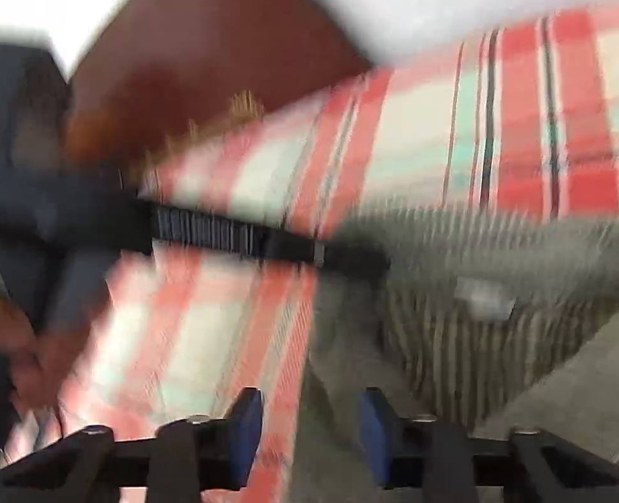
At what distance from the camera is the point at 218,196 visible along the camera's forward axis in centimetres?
57.5

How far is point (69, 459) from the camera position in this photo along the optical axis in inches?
2.88

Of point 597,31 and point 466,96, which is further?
point 466,96

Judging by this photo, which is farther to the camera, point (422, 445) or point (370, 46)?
point (370, 46)

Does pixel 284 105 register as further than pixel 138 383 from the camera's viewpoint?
Yes

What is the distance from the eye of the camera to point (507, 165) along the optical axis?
0.30 meters

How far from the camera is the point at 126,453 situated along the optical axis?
8.0cm

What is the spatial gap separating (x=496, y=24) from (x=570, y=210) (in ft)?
0.87

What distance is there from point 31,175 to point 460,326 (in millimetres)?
186

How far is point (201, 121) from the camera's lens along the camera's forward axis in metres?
0.68

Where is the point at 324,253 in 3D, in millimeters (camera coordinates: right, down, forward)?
(6, 1, 193)

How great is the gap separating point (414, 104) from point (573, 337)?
282 mm

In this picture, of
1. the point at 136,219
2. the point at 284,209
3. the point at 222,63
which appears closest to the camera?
the point at 136,219

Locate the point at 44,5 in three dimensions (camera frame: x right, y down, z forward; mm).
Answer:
(-389, -372, 557)

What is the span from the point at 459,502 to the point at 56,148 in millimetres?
215

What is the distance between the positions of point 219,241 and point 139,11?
0.50 meters

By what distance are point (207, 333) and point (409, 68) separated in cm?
32.0

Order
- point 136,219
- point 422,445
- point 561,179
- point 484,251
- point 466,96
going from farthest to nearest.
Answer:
point 466,96 > point 561,179 > point 484,251 > point 136,219 > point 422,445

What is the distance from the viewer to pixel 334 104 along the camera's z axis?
500mm

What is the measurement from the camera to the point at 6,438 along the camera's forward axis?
183 mm

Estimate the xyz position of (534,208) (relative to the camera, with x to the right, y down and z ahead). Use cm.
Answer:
(13.6, -2.8, 26.6)

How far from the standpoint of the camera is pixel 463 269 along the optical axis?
0.677 ft

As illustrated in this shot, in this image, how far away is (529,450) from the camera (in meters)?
0.08
